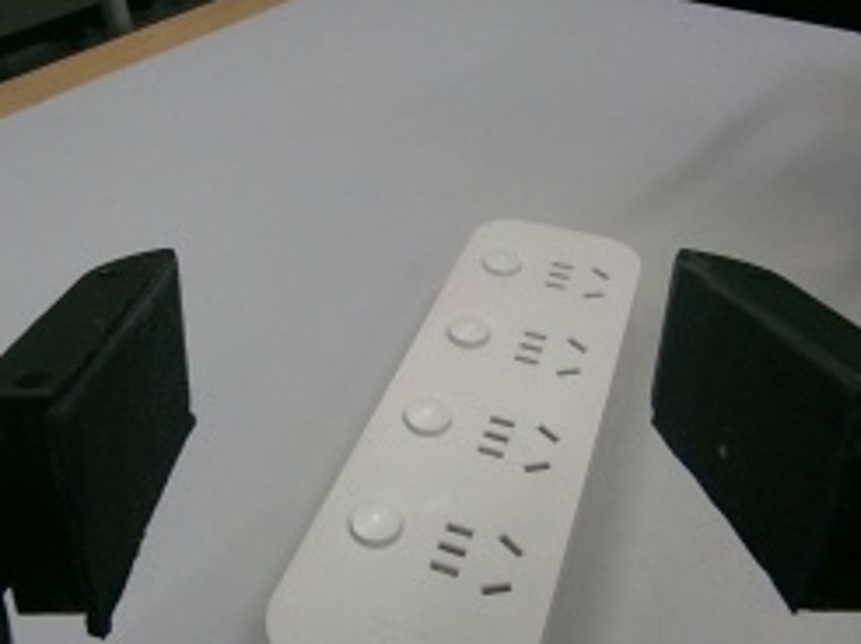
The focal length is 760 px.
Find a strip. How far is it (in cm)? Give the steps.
Position in the image: (463, 456)
Endpoints: (360, 439), (579, 501)
Size in the image = √((579 - 360)² + (501 - 439)²) = 228 px
Physical size ≈ 6.7 cm
Depth = focal length · physical size / size in the image = 760 · 6.7 / 228 = 22.3 cm
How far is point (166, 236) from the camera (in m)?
0.376
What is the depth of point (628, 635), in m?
0.216
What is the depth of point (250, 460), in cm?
27.0
